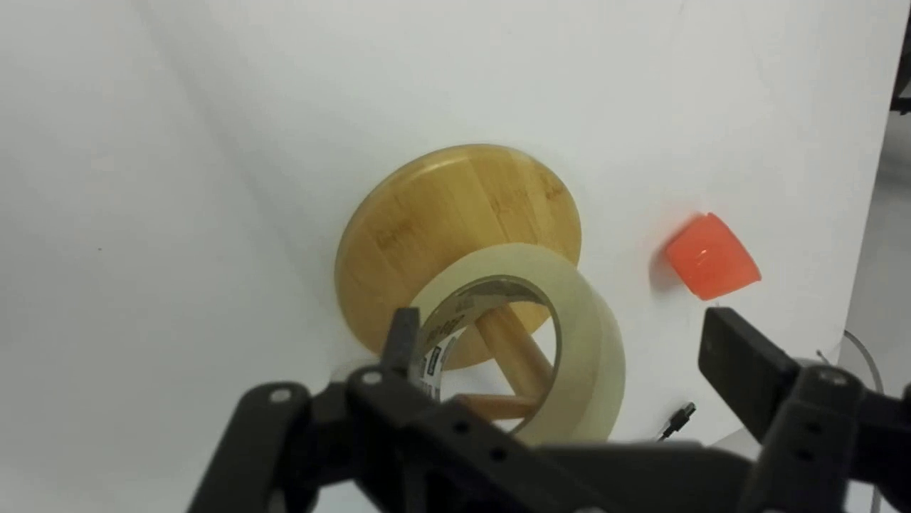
Prompt: Which has the larger depth value, the tape near (507, 273) or the orange-red cup near (707, 255)?
Response: orange-red cup

Prompt: Let me know whether the orange-red cup near (707, 255) exceeds 100 millimeters in width.
Response: No

Prompt: Estimate how far from the lens the wooden stand near (472, 198) is. Answer in millimetres. No need to be exact. Number only.
Response: 303

